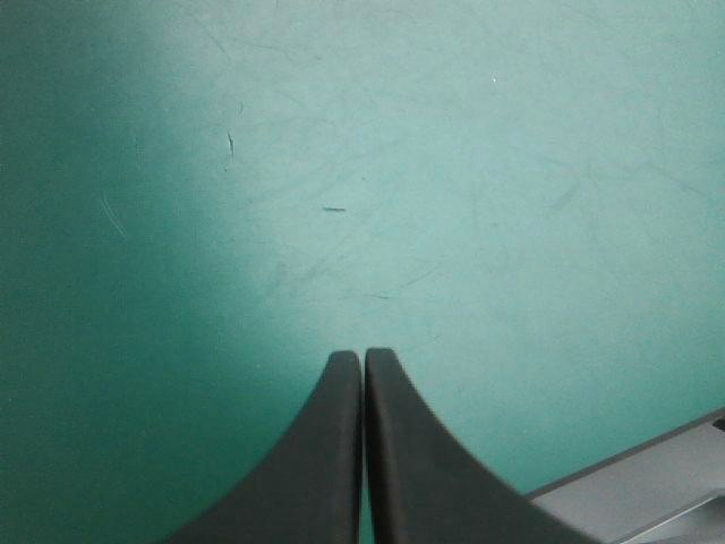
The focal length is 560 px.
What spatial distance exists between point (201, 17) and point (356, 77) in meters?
0.07

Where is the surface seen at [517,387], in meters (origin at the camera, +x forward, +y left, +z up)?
(0.223, -0.063, -0.057)

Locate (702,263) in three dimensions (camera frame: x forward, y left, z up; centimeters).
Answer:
(24.3, -14.8, -0.8)

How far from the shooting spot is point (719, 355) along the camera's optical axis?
23.4cm

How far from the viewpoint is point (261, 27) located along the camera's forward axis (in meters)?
0.24

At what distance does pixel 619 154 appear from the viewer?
0.25m

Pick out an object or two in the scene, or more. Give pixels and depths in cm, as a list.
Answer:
- teal-green cover [453,170]: 23.9 cm

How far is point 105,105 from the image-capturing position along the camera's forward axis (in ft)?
0.73

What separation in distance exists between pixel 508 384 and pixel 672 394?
68 millimetres

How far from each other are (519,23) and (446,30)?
3.5cm

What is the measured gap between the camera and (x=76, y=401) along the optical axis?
0.20m

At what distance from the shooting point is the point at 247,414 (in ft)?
0.68

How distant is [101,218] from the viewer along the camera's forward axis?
0.21 metres

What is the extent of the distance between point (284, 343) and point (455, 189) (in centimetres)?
9.5

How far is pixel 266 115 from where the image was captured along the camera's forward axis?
0.23m
